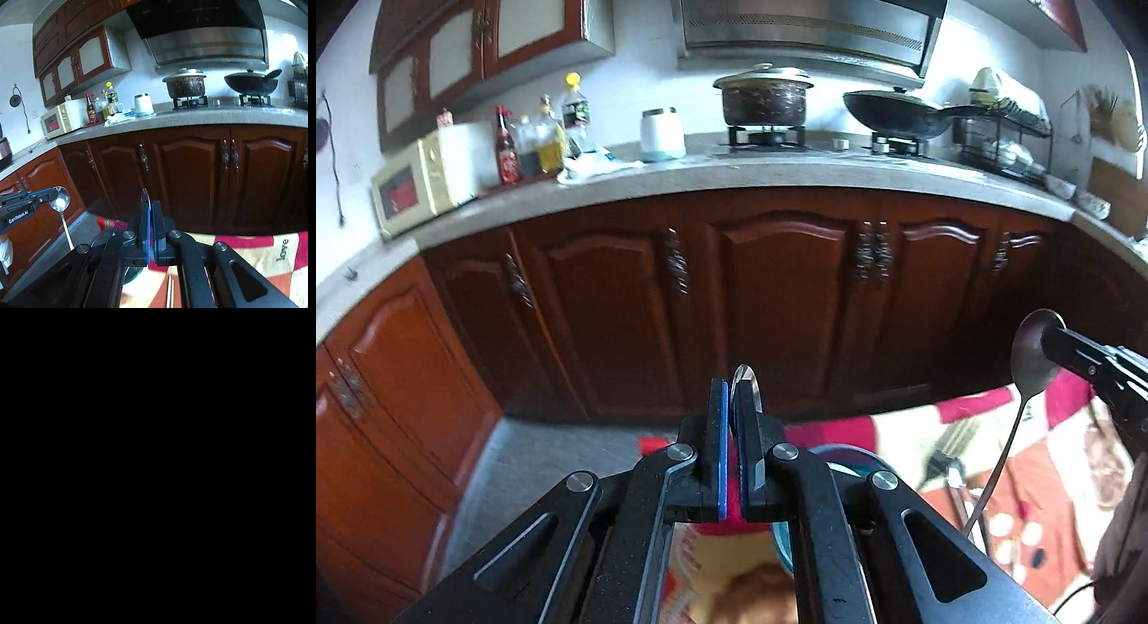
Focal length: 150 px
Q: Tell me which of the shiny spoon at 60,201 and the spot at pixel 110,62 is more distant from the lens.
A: spot at pixel 110,62
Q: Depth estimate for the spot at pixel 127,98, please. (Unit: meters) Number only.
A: 1.271
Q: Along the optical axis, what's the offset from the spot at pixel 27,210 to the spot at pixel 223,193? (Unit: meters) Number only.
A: 0.551
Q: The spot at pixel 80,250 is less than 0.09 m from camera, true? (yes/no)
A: Yes
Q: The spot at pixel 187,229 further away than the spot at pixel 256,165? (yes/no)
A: Yes
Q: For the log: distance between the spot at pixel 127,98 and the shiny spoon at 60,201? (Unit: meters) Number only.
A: 1.220
